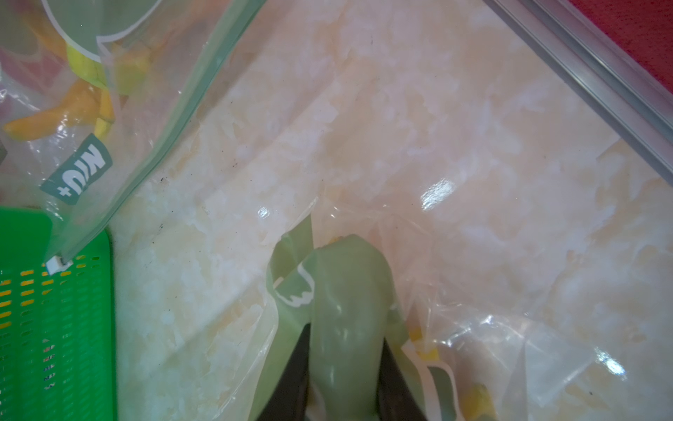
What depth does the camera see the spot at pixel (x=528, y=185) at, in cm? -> ~15.4 cm
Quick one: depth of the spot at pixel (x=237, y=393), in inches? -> ~8.5 in
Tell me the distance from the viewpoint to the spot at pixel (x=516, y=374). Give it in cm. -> ~15.4 cm
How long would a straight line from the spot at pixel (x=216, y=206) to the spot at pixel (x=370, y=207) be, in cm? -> ~14.5 cm
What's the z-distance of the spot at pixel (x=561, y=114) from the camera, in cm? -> ~14.9 cm
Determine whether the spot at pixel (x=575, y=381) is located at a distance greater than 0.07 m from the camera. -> yes
